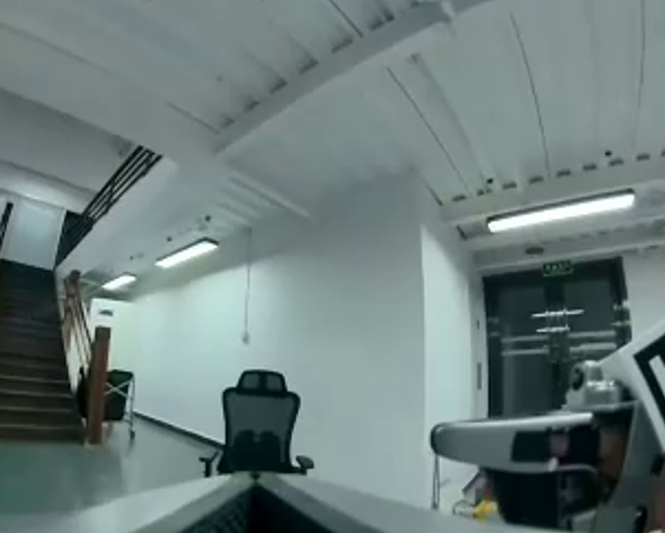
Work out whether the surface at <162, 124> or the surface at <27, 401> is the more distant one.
the surface at <27, 401>
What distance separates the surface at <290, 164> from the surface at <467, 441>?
2.75 meters
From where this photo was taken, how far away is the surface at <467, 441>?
0.20 meters
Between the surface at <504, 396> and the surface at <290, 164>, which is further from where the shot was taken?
the surface at <504, 396>
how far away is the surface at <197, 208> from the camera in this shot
3.35 meters
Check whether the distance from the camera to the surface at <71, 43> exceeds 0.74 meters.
yes
